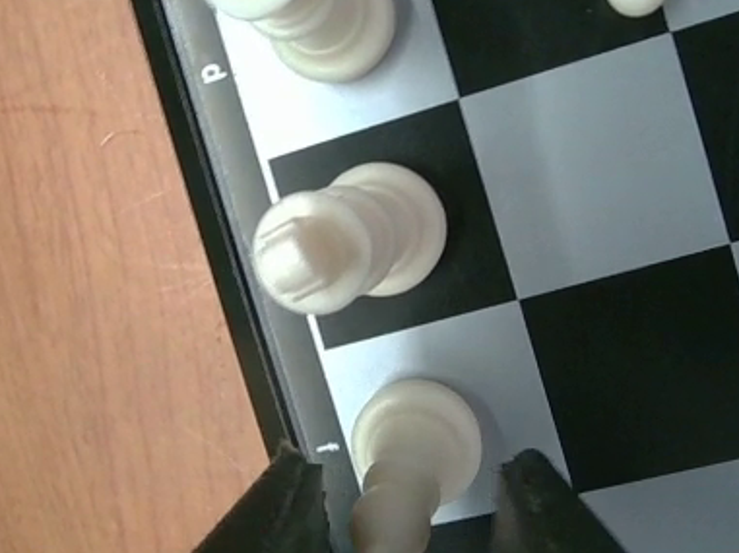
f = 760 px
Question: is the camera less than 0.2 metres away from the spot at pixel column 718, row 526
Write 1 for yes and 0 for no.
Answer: 1

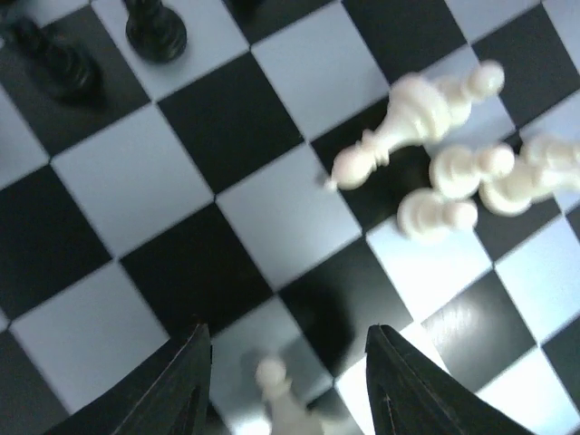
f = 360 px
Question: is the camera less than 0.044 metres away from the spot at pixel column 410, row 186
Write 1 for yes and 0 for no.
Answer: 0

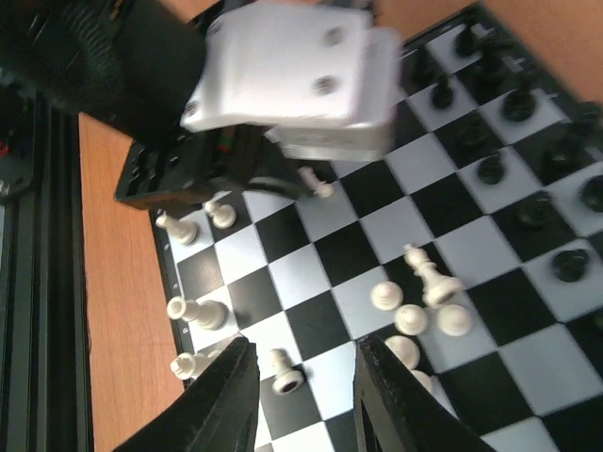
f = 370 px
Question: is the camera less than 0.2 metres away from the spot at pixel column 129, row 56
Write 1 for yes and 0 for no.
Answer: 1

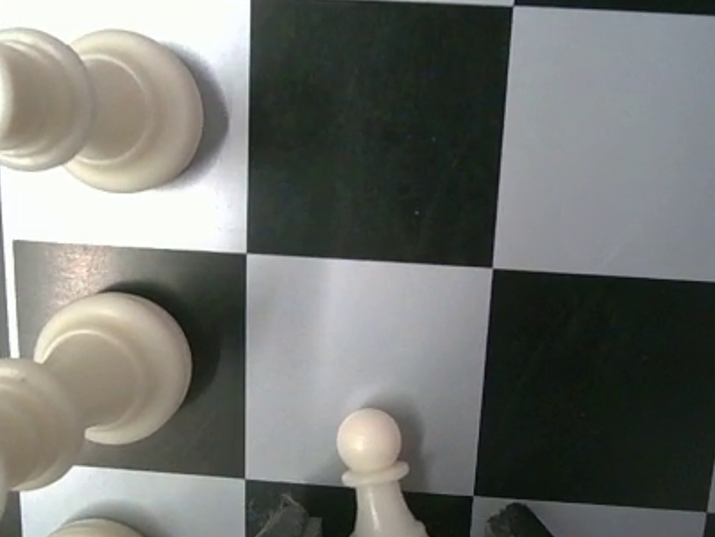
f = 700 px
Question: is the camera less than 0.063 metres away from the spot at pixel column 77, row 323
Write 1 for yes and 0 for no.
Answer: 0

